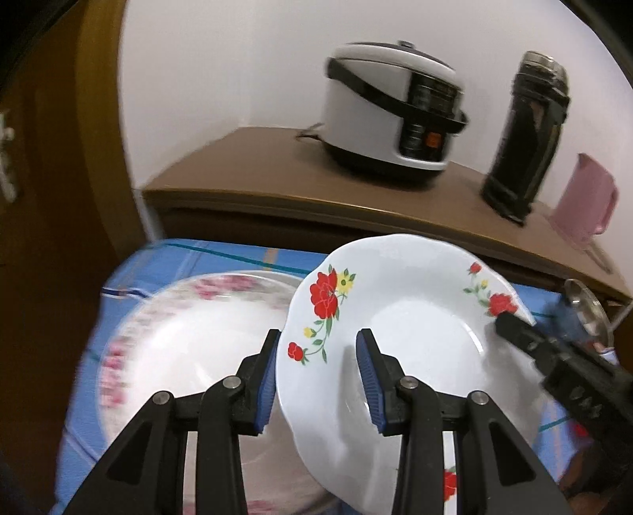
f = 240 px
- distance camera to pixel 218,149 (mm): 381
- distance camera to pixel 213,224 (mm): 293
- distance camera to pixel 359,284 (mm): 147
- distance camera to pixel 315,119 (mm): 526
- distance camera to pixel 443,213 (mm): 282
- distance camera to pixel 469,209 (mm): 314
